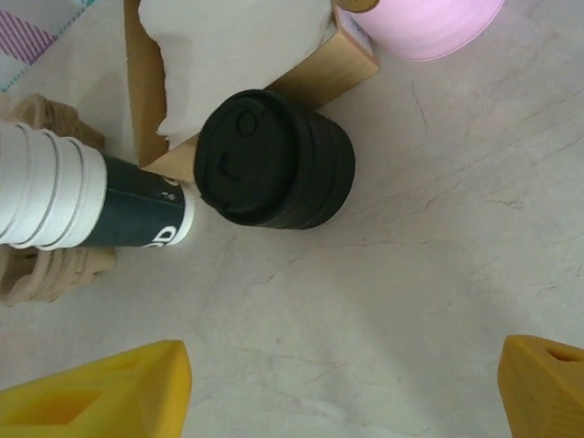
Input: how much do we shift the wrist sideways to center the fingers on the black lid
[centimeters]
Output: Left: 5.7 cm.
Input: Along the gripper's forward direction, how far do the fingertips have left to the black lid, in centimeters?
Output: 18.2 cm.
